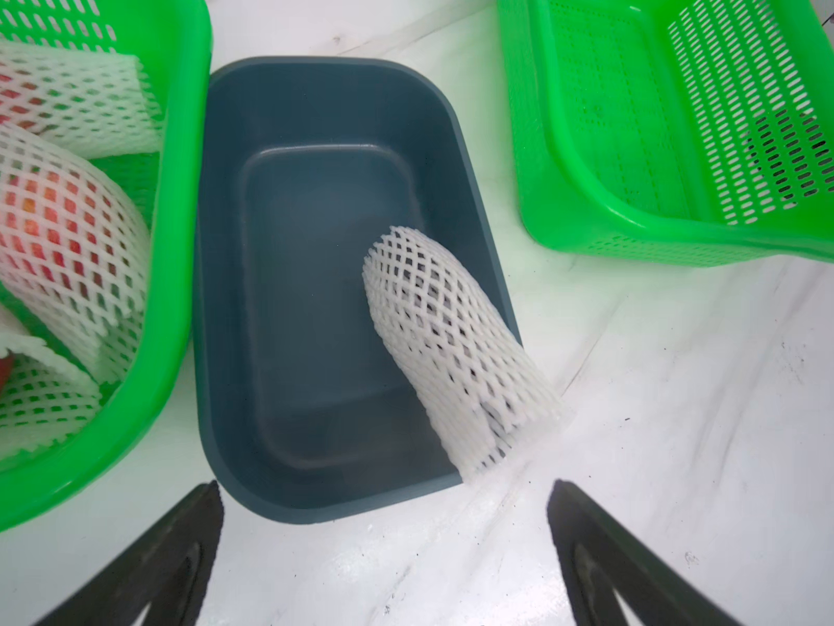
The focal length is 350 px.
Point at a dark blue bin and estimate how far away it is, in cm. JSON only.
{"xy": [337, 157], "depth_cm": 27.1}
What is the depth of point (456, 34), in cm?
34.0
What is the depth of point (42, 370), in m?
0.165
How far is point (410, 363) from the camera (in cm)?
18.4
